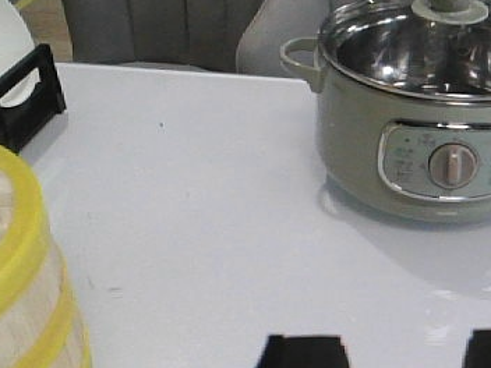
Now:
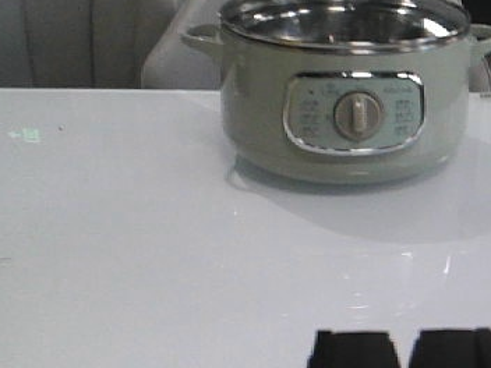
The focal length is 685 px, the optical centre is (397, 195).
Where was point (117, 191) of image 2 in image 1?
[214, 209]
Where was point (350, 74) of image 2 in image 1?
[448, 125]
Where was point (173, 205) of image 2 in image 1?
[266, 231]
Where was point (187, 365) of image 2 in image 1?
out of view
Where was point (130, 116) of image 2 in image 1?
[225, 108]
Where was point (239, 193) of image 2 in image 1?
[328, 219]
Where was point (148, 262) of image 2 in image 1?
[243, 303]
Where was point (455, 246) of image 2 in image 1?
out of view
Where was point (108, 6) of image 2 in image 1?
out of view
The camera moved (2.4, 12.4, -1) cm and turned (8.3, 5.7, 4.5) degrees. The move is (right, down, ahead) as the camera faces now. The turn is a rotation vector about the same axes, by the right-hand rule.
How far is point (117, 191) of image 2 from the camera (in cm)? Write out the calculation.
In image 1: (214, 209)
Lens distortion: small
Corrected for the turn = (214, 209) rotated by (-8.3, -5.7, -4.5) degrees = (141, 329)
Parallax in y = 329 − 191 = 138 px
Pixels from centre = 329 − 195 = 134 px
Depth = (focal length × move down − pixels from centre × move ahead) ÷ parallax = (685 × 12.4 − 134 × (-1)) ÷ 138 = (8494 − (-134)) ÷ 138 = 8628 ÷ 138 = 62.5 cm
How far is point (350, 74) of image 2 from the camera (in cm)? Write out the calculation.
In image 1: (448, 125)
Lens distortion: small
Corrected for the turn = (448, 125) rotated by (-8.3, -5.7, -4.5) degrees = (378, 223)
Parallax in y = 223 − 74 = 149 px
Pixels from centre = 223 − 195 = 28 px
Depth = (focal length × move down − pixels from centre × move ahead) ÷ parallax = (685 × 12.4 − 28 × (-1)) ÷ 149 = (8494 − (-28)) ÷ 149 = 8522 ÷ 149 = 57.2 cm
